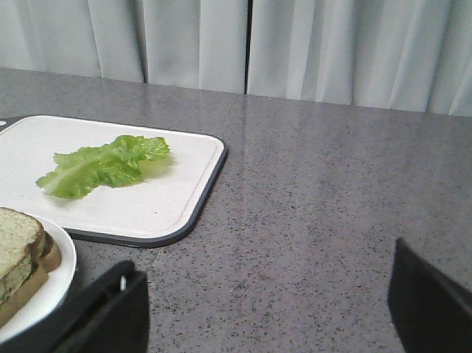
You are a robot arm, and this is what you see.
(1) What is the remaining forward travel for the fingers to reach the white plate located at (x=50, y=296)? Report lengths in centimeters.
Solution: I'd say 16.7 cm.
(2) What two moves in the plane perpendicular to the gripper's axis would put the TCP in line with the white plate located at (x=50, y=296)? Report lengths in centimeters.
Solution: Go 16.8 cm to the left and 13.0 cm down.
